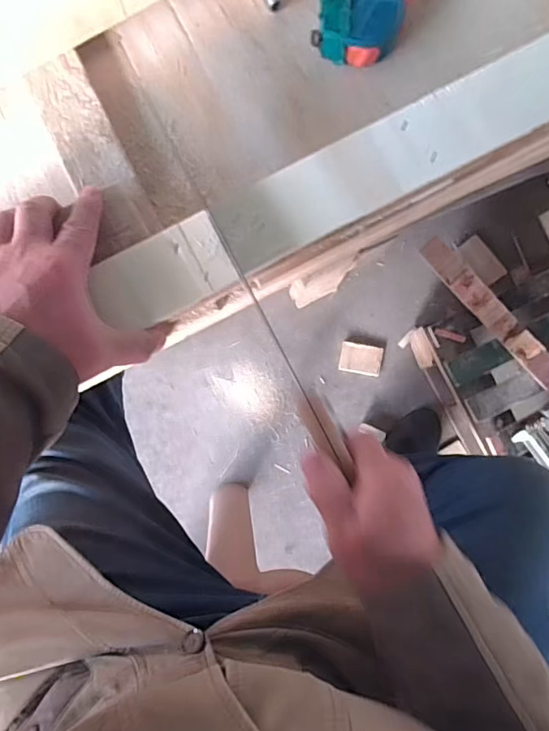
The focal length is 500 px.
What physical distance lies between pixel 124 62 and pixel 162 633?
0.483 metres

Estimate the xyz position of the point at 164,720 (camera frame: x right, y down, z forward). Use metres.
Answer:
(-0.058, 0.189, 0.251)

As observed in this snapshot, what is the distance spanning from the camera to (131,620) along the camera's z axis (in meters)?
0.402

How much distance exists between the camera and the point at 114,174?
16.35 inches

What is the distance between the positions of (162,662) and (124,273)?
29.8 centimetres

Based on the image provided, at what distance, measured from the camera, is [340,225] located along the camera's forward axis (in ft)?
1.258

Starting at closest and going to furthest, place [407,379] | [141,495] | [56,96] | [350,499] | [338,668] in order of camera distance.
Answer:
1. [350,499]
2. [338,668]
3. [56,96]
4. [141,495]
5. [407,379]

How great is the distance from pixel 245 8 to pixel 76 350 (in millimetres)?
339

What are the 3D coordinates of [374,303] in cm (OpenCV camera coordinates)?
(21.0, -12.9, 105.5)

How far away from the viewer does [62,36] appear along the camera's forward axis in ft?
1.378

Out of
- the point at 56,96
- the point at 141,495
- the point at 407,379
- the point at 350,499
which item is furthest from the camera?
the point at 407,379

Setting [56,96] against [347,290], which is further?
[347,290]

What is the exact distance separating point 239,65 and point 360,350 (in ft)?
2.139

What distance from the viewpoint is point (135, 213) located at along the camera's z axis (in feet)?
1.329

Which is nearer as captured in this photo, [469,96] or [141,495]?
[469,96]

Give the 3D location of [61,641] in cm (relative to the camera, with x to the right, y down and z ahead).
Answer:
(-17.8, 23.0, 39.7)

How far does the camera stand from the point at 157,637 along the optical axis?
0.386 metres

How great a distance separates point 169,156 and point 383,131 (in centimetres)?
17.7

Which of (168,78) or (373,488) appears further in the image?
(168,78)

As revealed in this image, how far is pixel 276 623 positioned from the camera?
402 millimetres

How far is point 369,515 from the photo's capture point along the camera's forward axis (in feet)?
1.051

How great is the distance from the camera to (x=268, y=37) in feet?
1.475

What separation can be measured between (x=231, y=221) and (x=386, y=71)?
0.209 metres
